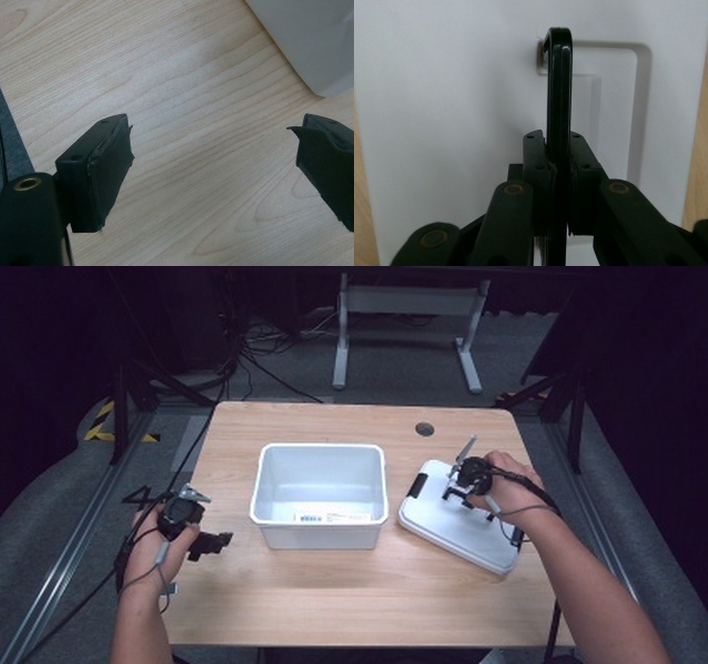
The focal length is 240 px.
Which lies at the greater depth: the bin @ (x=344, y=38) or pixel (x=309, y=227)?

Pixel (x=309, y=227).

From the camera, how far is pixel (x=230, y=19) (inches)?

Approximately 7.3 inches.

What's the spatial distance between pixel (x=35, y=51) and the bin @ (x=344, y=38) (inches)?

Approximately 8.2 inches.

